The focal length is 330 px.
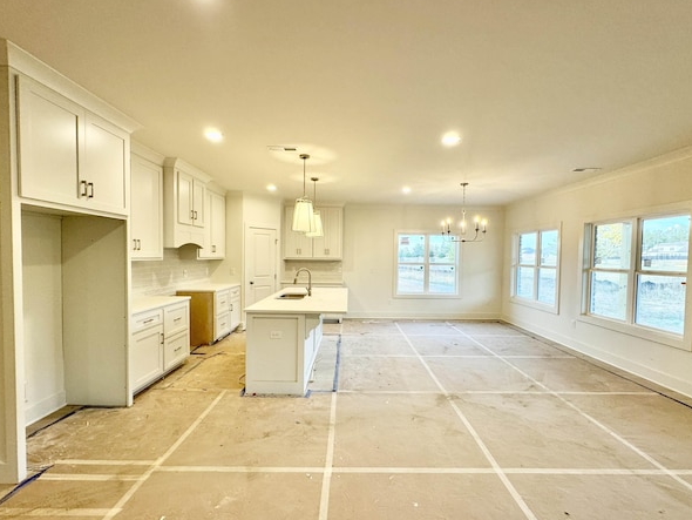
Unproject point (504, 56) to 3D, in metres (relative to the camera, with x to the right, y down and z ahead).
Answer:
(0.89, -1.14, 1.87)

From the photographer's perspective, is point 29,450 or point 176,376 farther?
point 176,376

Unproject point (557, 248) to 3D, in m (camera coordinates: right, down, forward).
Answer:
(3.46, -0.19, 5.37)

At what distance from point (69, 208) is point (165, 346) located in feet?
6.09

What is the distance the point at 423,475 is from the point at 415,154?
300 cm

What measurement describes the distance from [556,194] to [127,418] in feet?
21.0

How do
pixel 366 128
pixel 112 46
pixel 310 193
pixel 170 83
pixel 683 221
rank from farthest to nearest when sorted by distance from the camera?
pixel 310 193
pixel 683 221
pixel 366 128
pixel 170 83
pixel 112 46

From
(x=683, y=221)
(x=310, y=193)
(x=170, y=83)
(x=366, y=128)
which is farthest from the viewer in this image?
(x=310, y=193)

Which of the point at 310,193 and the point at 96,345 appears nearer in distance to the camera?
the point at 96,345

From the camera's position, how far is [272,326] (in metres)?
3.27

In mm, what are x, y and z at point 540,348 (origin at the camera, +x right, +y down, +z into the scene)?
(2985, 1354, 5018)

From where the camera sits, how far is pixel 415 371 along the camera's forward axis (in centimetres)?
396

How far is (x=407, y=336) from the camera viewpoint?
18.7 feet

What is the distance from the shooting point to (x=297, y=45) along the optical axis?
1.81 metres

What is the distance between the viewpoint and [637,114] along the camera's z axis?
8.46ft

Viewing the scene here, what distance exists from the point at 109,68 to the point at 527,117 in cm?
298

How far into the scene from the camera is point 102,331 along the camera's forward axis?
2955mm

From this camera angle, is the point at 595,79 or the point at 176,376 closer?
the point at 595,79

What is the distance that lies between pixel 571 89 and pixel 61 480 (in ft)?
13.5

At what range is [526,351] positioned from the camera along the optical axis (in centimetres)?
482

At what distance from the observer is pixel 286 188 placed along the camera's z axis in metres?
5.67

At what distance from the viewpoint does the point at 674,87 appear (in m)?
2.16

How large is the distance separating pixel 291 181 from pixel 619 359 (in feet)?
16.6
